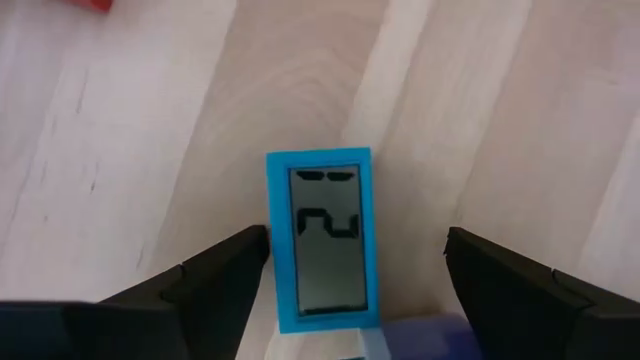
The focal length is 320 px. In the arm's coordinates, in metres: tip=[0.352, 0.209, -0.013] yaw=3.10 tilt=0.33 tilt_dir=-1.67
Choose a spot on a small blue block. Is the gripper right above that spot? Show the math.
Small blue block: pixel (320, 240)
Spot straight below the gripper: (352, 239)
Offset right in the image ≈ -0.011 m
Offset up in the image ≈ 0.003 m
Image right, in the arm's axes = (cos(yaw), sin(yaw)) = (cos(3.10), sin(3.10)) = (-0.999, 0.042)
Image up, in the arm's axes = (-sin(yaw), cos(yaw)) = (-0.042, -0.999)
Move = offset right × image right + offset up × image up = -0.011 × (-0.999, 0.042) + 0.003 × (-0.042, -0.999) = (0.011, -0.003) m
Goal = tip + move = (0.352, 0.209) + (0.011, -0.003) = (0.363, 0.206) m
Length of the move = √(0.011² + (-0.003)²) = 0.011 m
Lined up (within 0.02 m)? 0.011 < 0.02, so yes
